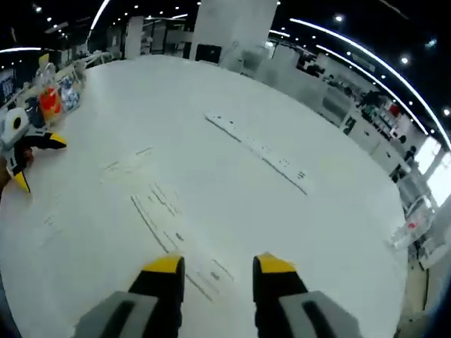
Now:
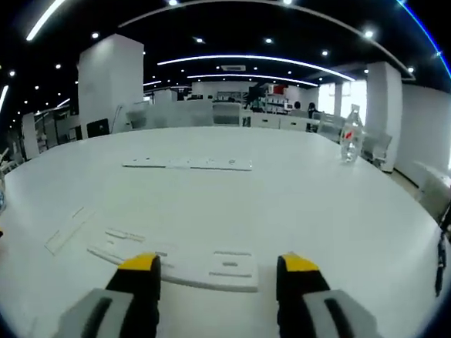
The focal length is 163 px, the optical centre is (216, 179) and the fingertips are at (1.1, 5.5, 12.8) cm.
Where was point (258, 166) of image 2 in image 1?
[319, 195]
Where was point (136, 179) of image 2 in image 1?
[208, 142]
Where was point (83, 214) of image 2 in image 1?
[146, 156]
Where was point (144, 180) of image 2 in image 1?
[214, 147]
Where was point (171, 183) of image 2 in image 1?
[234, 166]
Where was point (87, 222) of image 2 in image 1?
[144, 167]
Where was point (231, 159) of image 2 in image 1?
[302, 172]
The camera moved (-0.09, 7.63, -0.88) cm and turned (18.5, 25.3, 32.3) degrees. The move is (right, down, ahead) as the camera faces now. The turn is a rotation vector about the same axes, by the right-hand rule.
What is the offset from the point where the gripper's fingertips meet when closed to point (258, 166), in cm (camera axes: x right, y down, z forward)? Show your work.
Match in image 1: (319, 195)
Lens distortion: too large to triangulate
Depth by eye ≈ 32.7 cm
Right of the camera ≈ 8.7 cm
Down from the camera ≈ -2.7 cm
From the fingertips = (right, down, depth) - fingertips = (8.7, -2.7, 32.7) - (1.1, 5.5, 12.8) = (7.6, -8.2, 19.9) cm
Would closing now pinch that exact spot? no
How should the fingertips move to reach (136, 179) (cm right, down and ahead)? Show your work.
Match in image 1: (208, 142)
Lens distortion: small
With the camera's turn undone = (208, 142) rotated by (-18.5, -25.3, -32.3) degrees = (127, 225)
Parallax in y = 225 - 179 = 46 px
Pixels from centre = 225 - 179 = 46 px
Depth = (focal length × move down - pixels from centre × move ahead) / parallax = (163 × 7.63 - 46 × (-0.88)) / 46 = (1243.69 - (-40.48)) / 46 = 1284.17 / 46 = 27.9 cm
Right of the camera ≈ -15.0 cm
Down from the camera ≈ 0.0 cm
From the fingertips = (right, down, depth) - fingertips = (-15.0, 0.0, 27.9) - (1.1, 5.5, 12.8) = (-16.1, -5.5, 15.1) cm
Would closing now pinch that exact spot? no
